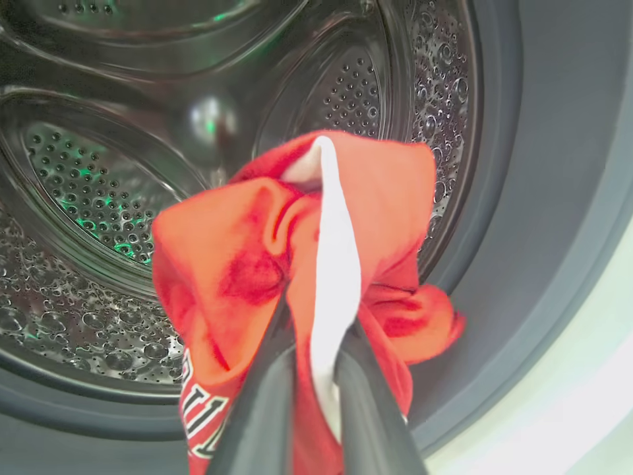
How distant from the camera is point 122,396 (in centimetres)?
18.4

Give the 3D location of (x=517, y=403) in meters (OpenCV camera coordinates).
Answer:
(0.102, 0.085, 0.164)

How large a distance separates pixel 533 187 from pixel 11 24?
459 mm

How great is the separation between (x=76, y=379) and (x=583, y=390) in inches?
10.92

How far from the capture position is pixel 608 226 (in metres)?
0.12

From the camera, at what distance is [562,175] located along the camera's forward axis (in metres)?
0.11

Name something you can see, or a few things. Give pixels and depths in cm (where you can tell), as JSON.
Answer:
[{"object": "red jersey", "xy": [243, 264]}, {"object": "grey seal", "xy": [554, 164], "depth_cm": 11.5}]

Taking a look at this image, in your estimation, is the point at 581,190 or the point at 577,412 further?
the point at 577,412

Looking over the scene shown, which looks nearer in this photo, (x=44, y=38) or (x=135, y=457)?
(x=135, y=457)

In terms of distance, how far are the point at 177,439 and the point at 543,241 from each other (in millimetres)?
199

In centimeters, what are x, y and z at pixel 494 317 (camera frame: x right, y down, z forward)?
(7.7, 3.5, 14.0)

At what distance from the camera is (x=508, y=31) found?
0.364 ft

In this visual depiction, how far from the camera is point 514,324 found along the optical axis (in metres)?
0.13

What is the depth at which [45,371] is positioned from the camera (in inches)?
6.60

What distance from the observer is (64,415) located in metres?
0.16

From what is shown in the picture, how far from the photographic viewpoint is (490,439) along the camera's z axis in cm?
17.5

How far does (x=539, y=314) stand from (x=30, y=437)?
8.94 inches

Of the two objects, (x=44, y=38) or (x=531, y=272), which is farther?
(x=44, y=38)
